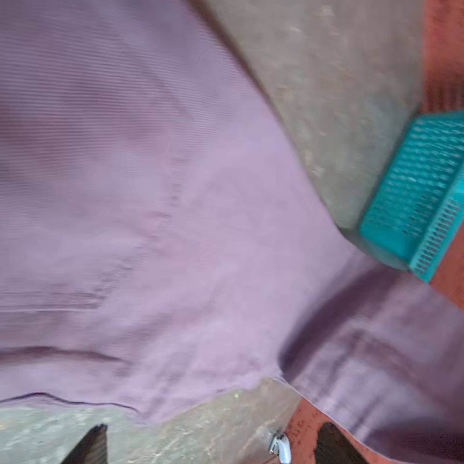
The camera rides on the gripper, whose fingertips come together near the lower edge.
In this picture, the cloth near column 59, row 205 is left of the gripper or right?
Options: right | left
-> left
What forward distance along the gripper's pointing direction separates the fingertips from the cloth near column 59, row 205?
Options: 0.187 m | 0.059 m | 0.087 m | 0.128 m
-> 0.087 m
